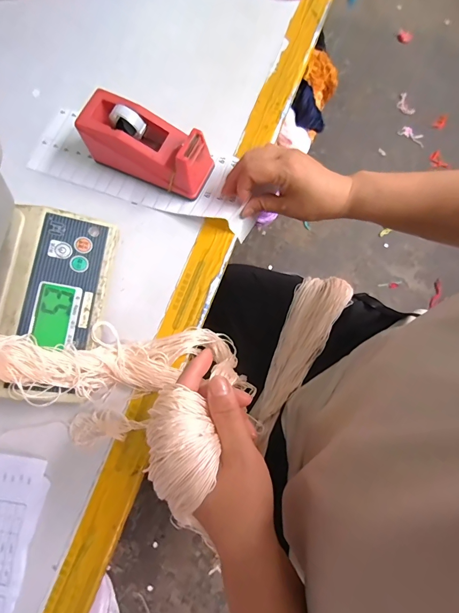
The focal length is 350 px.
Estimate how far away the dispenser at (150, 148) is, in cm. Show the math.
Endpoints: (78, 116), (211, 173)
Actual size ≈ 17.5 cm
Size in the image = sqrt((211 - 78)^2 + (173 - 116)^2) = 145 px
Depth = focal length * actual size / size in the image = 350 * 17.5 / 145 = 42.2 cm
